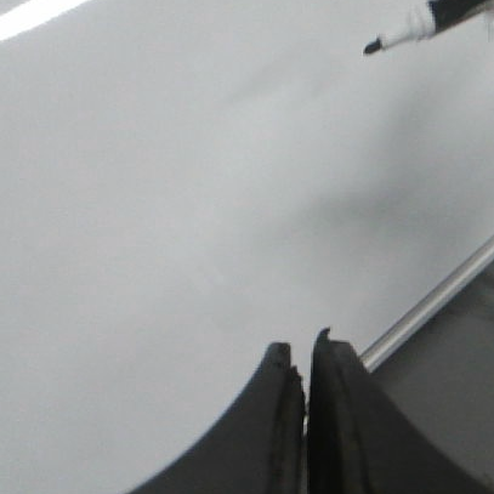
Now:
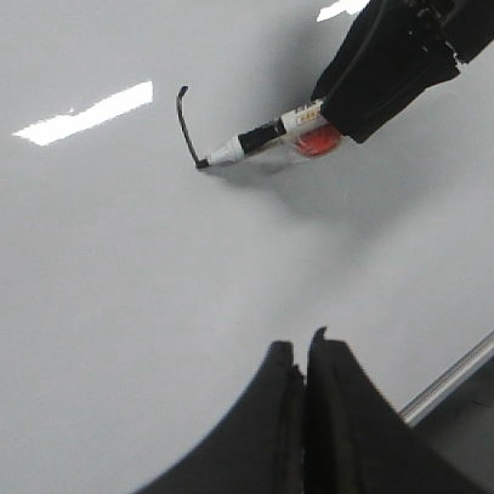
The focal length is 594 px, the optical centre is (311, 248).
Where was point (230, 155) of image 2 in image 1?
moved
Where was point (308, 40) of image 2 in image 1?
out of view
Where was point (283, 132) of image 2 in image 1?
moved
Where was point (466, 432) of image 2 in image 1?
[441, 340]
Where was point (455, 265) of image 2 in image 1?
[441, 183]
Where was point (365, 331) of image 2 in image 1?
[345, 257]
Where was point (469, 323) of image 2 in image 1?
[453, 245]
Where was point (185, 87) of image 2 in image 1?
out of view
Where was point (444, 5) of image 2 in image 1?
out of view
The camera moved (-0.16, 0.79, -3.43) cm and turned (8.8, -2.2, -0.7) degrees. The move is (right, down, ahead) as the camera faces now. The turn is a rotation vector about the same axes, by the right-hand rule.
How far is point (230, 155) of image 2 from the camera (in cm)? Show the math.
Match in image 1: it moved, so can't triangulate
Estimated depth ≈ 35.2 cm
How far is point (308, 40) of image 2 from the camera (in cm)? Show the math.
Match in image 1: out of view, so can't triangulate
Estimated depth ≈ 39.5 cm
